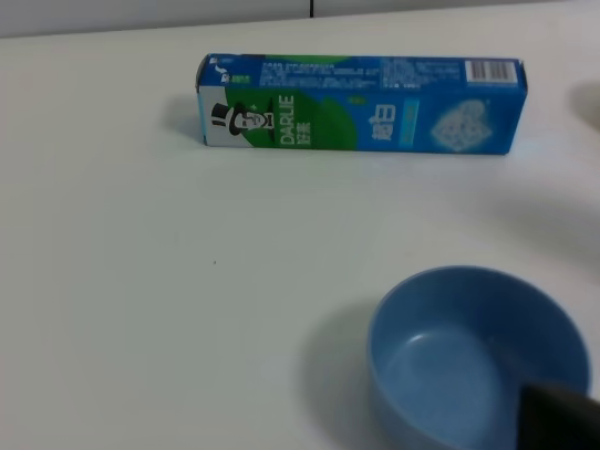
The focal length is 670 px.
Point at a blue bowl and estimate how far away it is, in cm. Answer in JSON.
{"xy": [477, 372], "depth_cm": 39.8}
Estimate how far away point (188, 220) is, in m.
0.492
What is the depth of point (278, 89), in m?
0.493
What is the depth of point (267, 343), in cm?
42.2
